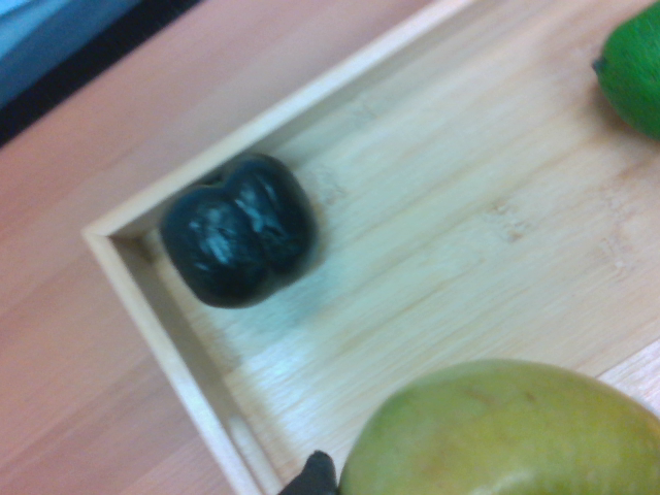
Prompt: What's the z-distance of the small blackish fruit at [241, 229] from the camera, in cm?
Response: Around 23.8 cm.

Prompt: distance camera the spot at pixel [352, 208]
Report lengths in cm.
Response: Around 28.3 cm.

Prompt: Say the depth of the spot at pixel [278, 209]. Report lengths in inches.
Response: Around 9.5 in.

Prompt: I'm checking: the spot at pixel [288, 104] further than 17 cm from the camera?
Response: Yes.

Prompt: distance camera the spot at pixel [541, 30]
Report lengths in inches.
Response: Around 11.0 in.

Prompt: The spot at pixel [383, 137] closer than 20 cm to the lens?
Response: No.

